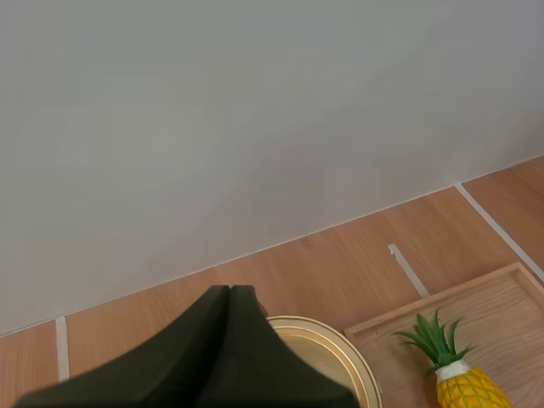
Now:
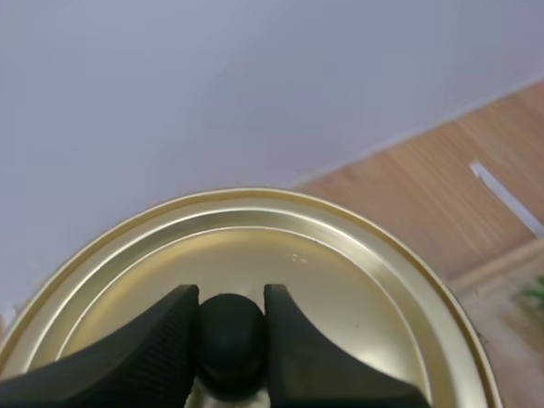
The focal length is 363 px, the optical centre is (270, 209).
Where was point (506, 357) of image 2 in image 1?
[387, 373]
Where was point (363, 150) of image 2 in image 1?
[317, 227]
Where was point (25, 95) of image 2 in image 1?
[127, 197]
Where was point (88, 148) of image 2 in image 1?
[147, 222]
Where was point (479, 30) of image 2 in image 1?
[390, 165]
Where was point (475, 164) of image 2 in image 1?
[392, 245]
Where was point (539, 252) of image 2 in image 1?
[418, 309]
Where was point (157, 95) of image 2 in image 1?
[192, 198]
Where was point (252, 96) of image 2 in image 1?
[245, 198]
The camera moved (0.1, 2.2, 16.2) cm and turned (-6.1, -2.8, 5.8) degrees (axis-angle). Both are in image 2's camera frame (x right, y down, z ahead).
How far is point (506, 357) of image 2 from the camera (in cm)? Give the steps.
Match in image 1: (387, 373)
Lens distortion: small
Without the rotation = (387, 373) rotated by (6.1, 2.8, -5.8) degrees = (416, 318)
Disparity in x = 416 − 506 = -90 px
Pixels from centre = 416 − 270 = 146 px
Depth = (focal length × move right − pixels from centre × move ahead) ÷ disparity = (363 × 0.1 − 146 × 16.2) ÷ (-90) = (36.3 − 2365.2) ÷ (-90) = -2328.9 ÷ (-90) = 25.9 cm
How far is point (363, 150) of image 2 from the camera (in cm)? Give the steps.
Match in image 1: (317, 227)
Lens distortion: small
Without the rotation = (317, 227) rotated by (6.1, 2.8, -5.8) degrees = (335, 183)
Disparity in y = 183 − 150 = 33 px
Pixels from centre = 183 − 209 = -26 px
Depth = (focal length × move down − pixels from centre × move ahead) ÷ disparity = (363 × 2.2 − (-26) × 16.2) ÷ 33 = (798.6 − (-421.2)) ÷ 33 = 1219.8 ÷ 33 = 37.0 cm
